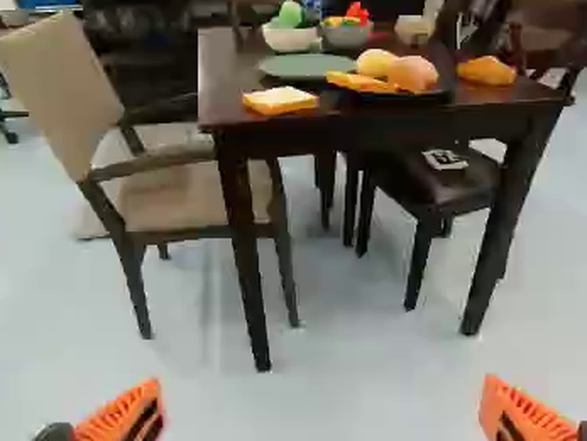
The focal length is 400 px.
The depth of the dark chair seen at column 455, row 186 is 126cm.
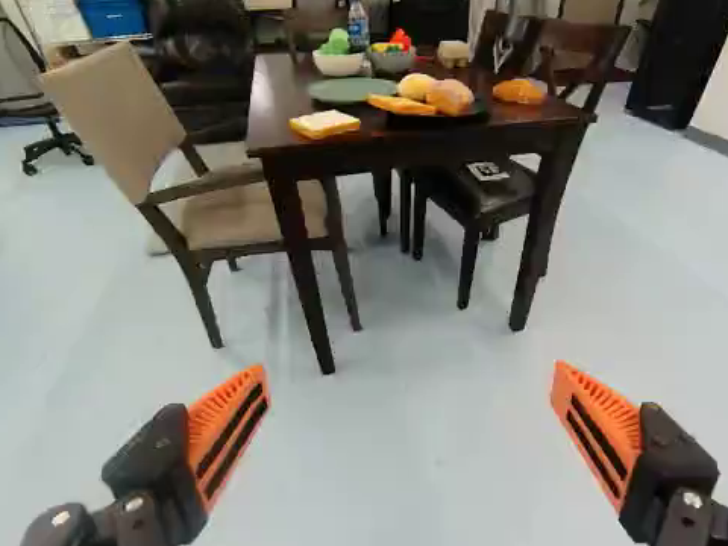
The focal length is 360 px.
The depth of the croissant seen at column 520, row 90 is 90cm.
